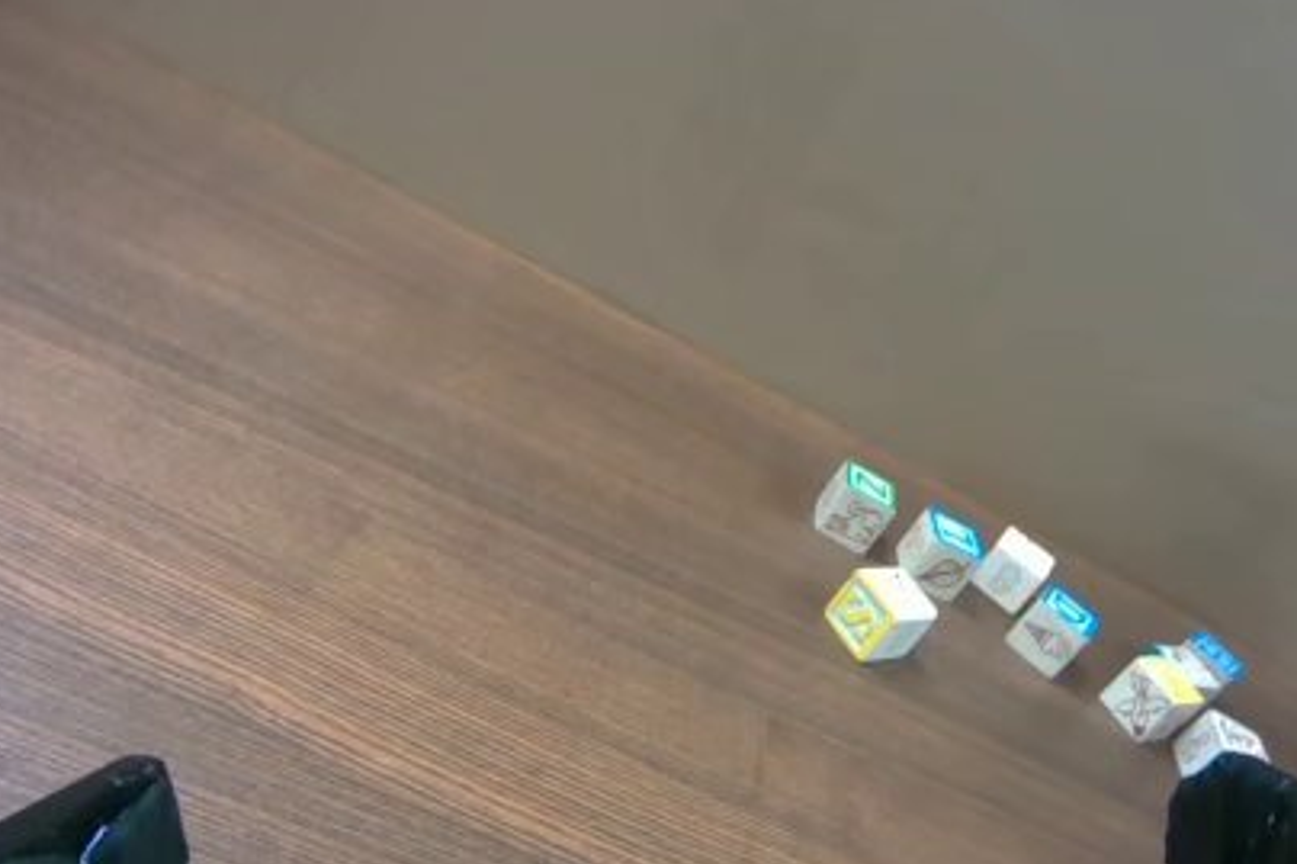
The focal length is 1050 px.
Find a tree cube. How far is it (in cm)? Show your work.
Location: (881, 615)
Opposite edges: (846, 582), (912, 648)
Apparent span = sqrt((912 - 846)^2 + (648 - 582)^2) = 93 px
True span ≈ 4.0 cm
Distance = focal length * true span / apparent span = 1050 * 4.0 / 93 = 45.2 cm
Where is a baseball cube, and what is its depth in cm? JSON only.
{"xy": [1054, 631], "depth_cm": 51.4}
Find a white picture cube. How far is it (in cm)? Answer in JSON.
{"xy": [939, 550], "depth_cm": 51.5}
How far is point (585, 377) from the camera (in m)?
0.530
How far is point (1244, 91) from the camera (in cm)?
53.6
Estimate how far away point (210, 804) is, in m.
0.255
